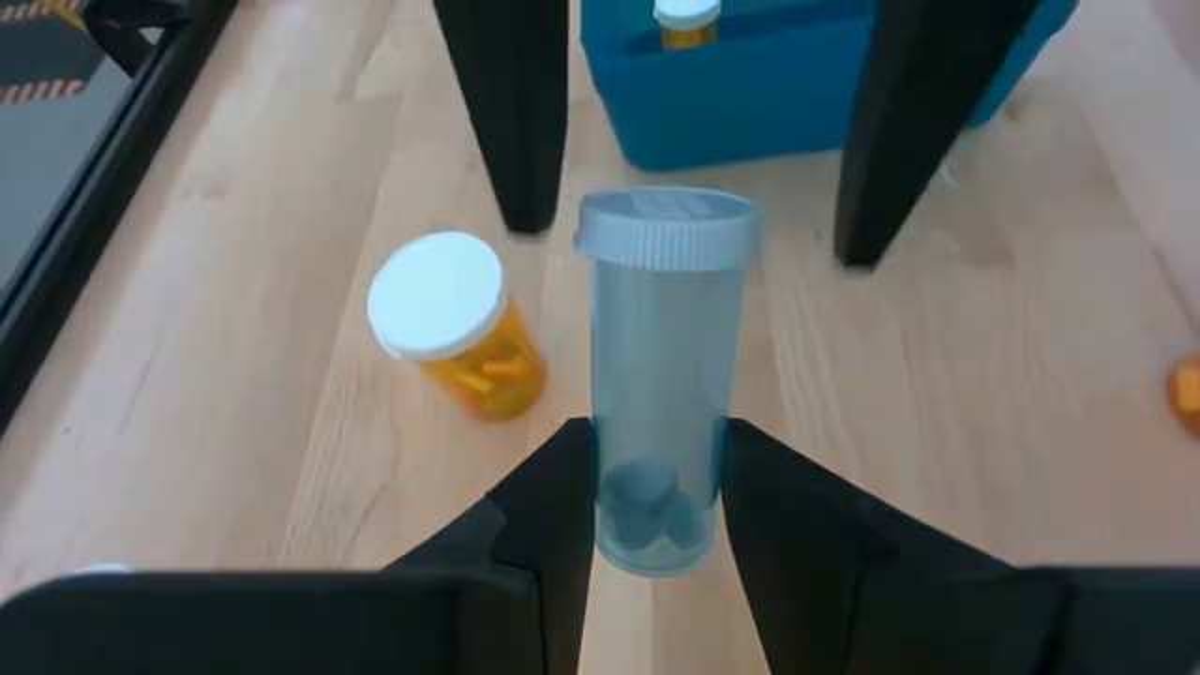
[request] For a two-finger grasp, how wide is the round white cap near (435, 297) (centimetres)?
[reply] roughly 4.5cm
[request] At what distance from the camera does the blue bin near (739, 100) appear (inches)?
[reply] roughly 9.7in
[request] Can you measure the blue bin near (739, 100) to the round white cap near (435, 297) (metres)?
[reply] roughly 0.147m
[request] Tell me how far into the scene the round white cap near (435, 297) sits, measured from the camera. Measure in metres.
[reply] roughly 0.190m
